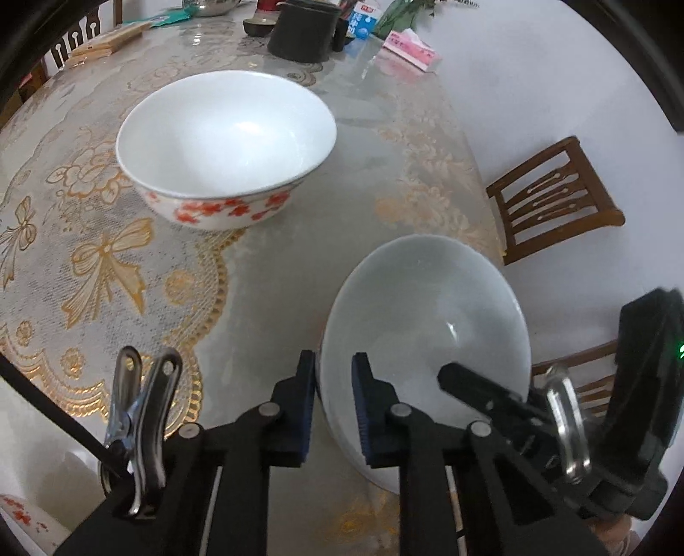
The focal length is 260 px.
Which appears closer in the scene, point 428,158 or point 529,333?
point 428,158

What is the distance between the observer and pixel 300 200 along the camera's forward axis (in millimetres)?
183

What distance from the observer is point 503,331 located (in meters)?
0.133

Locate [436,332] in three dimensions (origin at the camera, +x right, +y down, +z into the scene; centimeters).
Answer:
(6.7, 2.6, 15.6)

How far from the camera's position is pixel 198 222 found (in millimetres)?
110

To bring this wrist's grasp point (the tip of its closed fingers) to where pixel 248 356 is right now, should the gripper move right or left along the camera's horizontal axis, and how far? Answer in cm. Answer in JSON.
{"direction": "left", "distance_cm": 4.6}

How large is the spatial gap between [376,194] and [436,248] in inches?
4.04

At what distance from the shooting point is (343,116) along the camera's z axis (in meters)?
0.242

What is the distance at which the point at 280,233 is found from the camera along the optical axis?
16.8 centimetres

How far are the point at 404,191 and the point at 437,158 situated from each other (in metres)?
0.109

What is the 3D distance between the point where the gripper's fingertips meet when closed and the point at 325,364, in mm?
27

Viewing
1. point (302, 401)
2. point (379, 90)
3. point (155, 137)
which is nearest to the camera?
point (302, 401)

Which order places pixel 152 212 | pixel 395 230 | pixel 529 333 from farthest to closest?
pixel 529 333 > pixel 395 230 > pixel 152 212

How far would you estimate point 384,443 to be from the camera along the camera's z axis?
2.67 inches

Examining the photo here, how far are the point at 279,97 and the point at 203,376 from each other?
0.181 m

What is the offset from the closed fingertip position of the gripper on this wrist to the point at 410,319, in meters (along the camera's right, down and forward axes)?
(0.048, -0.018, 0.024)

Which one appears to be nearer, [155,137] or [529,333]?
[155,137]

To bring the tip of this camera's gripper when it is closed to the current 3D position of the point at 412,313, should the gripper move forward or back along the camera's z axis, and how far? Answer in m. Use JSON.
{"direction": "forward", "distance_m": 0.023}

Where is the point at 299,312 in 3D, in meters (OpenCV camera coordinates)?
(-0.019, 0.013, 0.156)

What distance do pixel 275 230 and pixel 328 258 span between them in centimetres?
4.0

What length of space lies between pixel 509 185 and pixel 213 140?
1.091 meters

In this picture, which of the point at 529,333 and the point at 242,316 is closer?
the point at 242,316

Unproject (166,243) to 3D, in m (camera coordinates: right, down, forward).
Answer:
(-0.104, -0.030, 0.139)

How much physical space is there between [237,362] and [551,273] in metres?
0.942

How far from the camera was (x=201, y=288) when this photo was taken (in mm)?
139

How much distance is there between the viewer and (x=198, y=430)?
6.5 centimetres

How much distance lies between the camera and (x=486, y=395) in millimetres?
114
